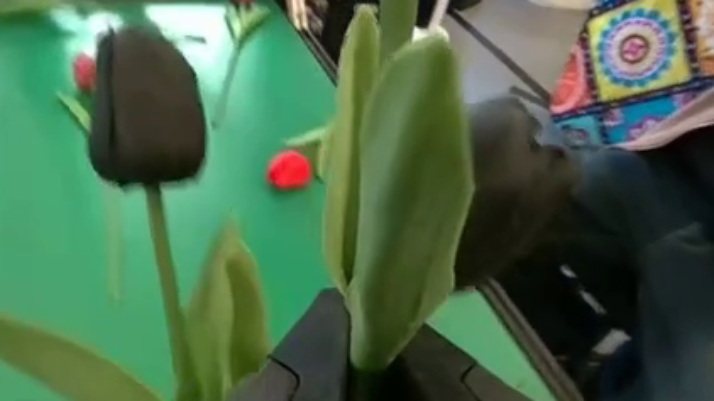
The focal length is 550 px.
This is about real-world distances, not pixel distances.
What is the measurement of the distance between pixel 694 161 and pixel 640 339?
0.291 m

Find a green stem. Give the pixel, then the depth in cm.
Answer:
(396,168), 7.8 cm

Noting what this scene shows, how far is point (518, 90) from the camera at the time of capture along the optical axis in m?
2.653

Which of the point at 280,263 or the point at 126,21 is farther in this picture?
the point at 126,21

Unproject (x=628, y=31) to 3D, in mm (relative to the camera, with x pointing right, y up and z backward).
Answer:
(921, 578, -2017)

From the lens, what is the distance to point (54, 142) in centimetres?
52.7

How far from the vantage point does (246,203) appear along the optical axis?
53.5 centimetres

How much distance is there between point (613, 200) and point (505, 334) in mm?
539

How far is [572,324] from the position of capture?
41.49 inches

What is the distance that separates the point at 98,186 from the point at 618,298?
0.857 metres

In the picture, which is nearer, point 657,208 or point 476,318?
point 476,318

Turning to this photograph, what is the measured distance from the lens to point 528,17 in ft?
10.836

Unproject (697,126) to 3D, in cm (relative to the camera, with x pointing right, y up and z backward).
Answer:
(49.3, 10.7, -86.4)

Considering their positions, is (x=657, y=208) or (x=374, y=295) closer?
(x=374, y=295)

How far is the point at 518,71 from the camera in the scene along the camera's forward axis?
2783 mm

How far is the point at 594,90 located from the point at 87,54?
77.93 inches

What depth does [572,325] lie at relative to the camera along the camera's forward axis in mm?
1055

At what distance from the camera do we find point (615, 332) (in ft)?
3.309
